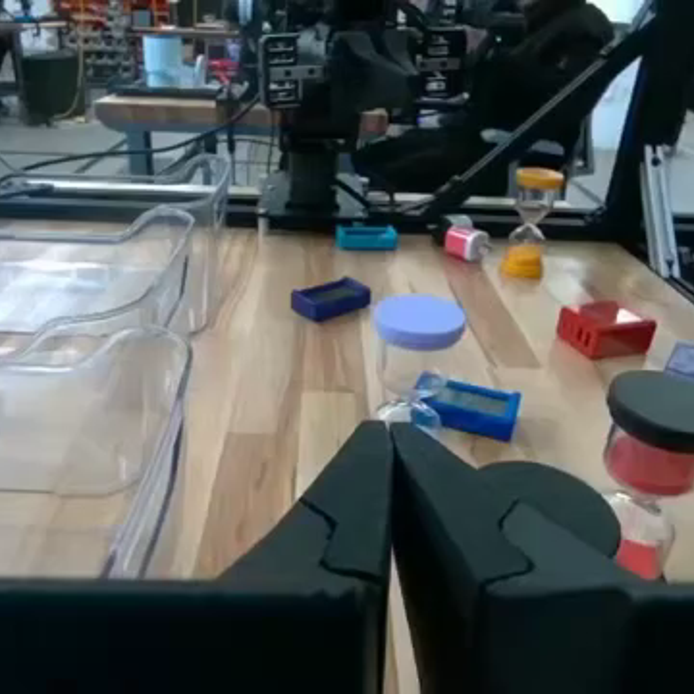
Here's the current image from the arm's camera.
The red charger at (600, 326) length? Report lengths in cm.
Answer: It measures roughly 7.0 cm.
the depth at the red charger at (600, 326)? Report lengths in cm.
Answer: 44.3 cm.
